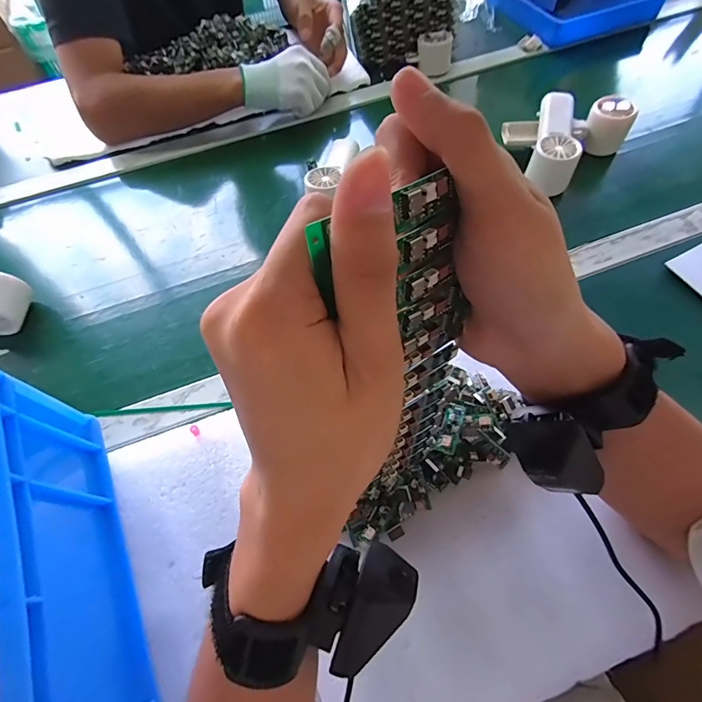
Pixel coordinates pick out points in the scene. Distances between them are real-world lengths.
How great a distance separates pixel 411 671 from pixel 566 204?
1.906 ft

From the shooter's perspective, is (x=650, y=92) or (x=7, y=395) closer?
(x=7, y=395)

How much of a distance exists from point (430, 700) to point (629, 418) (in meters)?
0.231

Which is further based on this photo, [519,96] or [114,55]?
[519,96]

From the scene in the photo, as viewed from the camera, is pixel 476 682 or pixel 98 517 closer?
pixel 476 682

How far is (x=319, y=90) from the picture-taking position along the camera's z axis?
618mm

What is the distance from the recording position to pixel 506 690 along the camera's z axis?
0.276 metres

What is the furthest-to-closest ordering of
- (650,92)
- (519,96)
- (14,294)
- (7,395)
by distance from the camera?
(650,92) → (519,96) → (14,294) → (7,395)

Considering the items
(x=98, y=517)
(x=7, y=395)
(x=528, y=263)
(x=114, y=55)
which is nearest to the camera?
(x=528, y=263)

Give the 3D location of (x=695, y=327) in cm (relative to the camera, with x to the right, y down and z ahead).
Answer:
(36.4, -2.5, 41.8)

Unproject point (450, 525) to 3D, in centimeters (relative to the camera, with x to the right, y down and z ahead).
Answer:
(7.9, 13.9, 31.4)

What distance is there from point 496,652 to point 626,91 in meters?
1.668

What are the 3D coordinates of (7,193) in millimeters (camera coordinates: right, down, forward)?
(-535, -246, 615)

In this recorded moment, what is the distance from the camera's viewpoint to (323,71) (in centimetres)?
62.2

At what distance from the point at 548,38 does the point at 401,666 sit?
0.956 meters

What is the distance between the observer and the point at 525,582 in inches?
11.81

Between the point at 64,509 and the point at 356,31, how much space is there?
80.3cm

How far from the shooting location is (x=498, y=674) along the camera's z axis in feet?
0.920

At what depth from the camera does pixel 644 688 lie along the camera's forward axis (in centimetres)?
38.8

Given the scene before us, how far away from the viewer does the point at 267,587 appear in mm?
159

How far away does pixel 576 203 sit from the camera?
0.565 meters

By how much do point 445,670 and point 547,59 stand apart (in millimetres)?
972

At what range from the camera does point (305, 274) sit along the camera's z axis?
120mm
